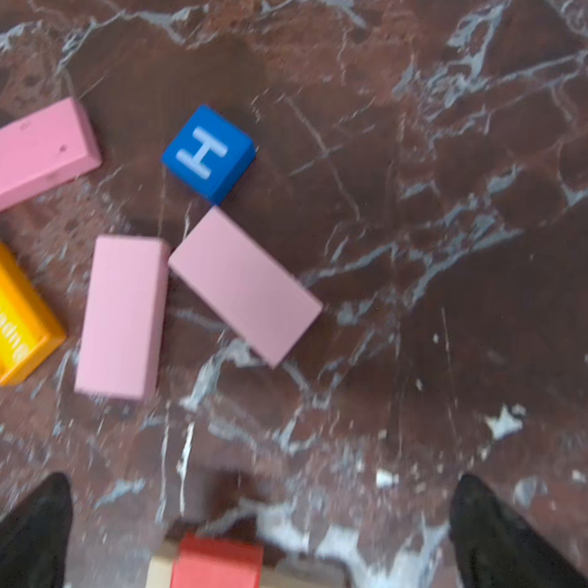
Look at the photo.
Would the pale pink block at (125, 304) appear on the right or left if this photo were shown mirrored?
Right.
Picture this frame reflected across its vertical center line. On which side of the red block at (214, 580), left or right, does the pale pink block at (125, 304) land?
Right.
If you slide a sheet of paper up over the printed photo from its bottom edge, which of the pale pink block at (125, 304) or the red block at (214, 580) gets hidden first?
The red block.
